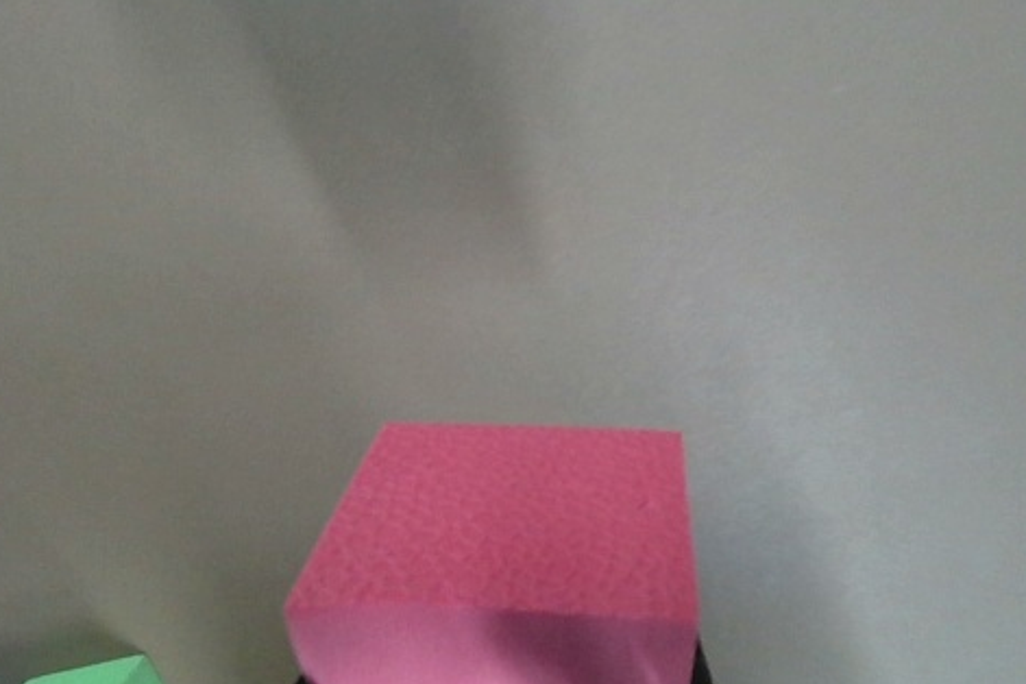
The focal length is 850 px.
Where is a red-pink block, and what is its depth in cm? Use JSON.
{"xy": [491, 611], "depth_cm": 11.7}
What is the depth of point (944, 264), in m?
0.31
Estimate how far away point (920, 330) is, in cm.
32.3
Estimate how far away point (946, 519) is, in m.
0.35
